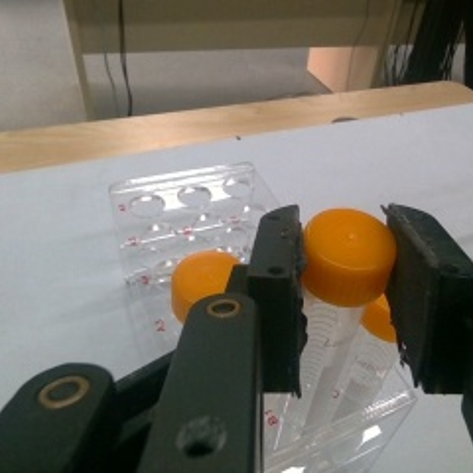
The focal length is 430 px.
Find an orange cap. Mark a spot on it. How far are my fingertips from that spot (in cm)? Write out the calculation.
Where the fingertips would meet: at (338, 260), depth ≈ 11.2 cm
Orange cap: at (347, 241), depth ≈ 9.6 cm
Forward = object depth − fingertip depth = 9.6 − 11.2 = -1.6 cm
Right of the fingertips ≈ 0.1 cm
Down from the fingertips ≈ -0.5 cm
Total distance = √(forward² + right² + down²) = √((-1.6)² + 0.1² + (-0.5)²) = 1.7 cm
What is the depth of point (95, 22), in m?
1.287
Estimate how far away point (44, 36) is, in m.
2.307
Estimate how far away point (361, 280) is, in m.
0.093
